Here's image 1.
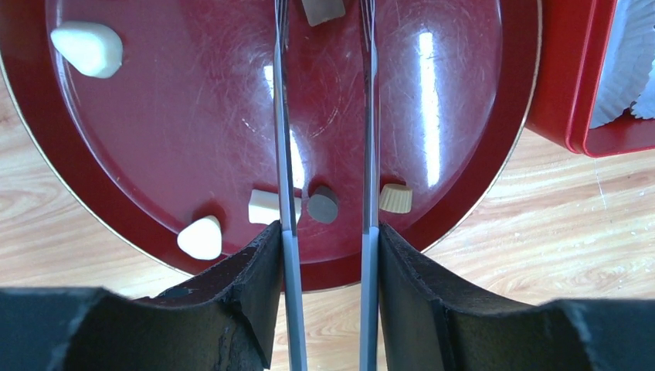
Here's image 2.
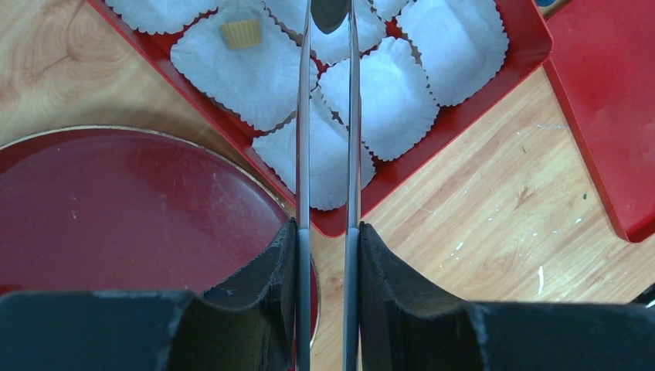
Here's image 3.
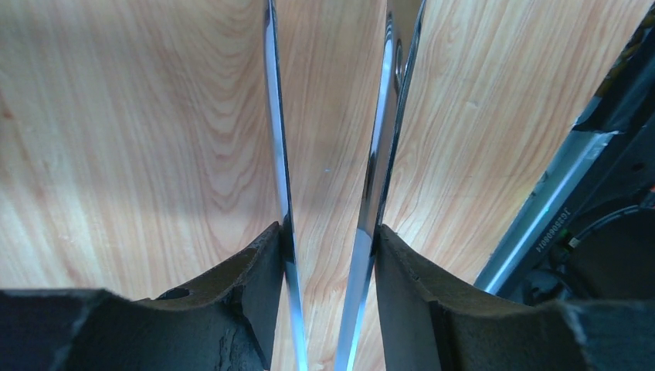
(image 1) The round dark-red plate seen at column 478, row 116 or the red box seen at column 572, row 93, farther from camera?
The round dark-red plate.

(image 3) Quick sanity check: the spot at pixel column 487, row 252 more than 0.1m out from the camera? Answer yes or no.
Yes.

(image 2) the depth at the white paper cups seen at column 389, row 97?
0.263m.

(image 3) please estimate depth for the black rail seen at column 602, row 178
0.183m.

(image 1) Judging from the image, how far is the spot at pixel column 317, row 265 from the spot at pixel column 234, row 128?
0.127m.

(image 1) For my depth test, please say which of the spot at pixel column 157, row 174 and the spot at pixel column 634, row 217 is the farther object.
The spot at pixel column 634, row 217.

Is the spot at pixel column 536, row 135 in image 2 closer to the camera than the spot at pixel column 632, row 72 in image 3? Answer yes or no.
No.

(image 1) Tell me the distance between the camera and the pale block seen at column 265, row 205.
0.231m.

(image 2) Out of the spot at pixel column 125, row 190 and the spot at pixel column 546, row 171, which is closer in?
The spot at pixel column 125, row 190.

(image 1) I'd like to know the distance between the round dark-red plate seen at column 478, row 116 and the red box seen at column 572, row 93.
0.059m.

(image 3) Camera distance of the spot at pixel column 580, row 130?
0.171m.

